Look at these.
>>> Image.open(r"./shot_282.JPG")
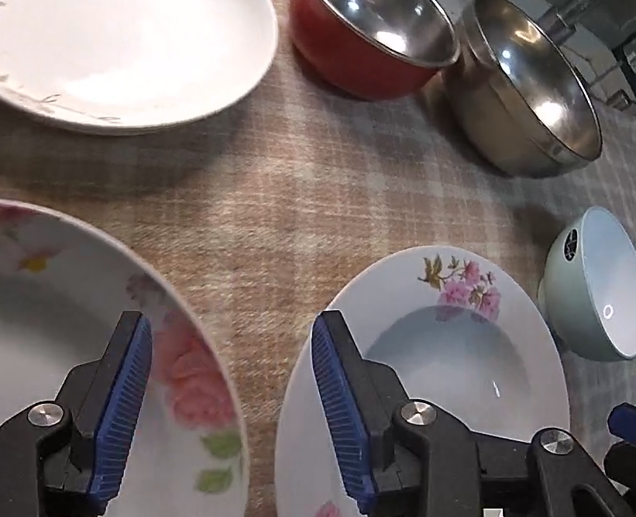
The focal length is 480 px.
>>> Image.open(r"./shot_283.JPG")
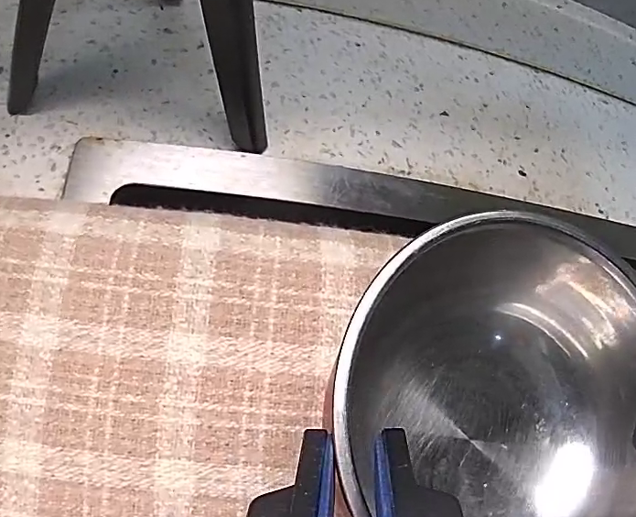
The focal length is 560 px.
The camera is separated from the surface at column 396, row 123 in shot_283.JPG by 25.7 centimetres.
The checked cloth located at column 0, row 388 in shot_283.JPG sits 14.8 centimetres from the camera.
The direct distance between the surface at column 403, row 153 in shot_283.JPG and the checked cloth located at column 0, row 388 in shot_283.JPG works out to 19.1 centimetres.
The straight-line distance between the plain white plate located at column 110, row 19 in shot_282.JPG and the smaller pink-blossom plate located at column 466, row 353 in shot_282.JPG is 27.0 centimetres.
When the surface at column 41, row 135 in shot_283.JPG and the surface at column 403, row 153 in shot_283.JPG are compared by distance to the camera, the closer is the surface at column 41, row 135 in shot_283.JPG.
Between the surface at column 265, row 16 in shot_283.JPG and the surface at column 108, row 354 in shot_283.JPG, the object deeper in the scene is the surface at column 265, row 16 in shot_283.JPG.
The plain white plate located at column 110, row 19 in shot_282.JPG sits 21.8 centimetres from the camera.
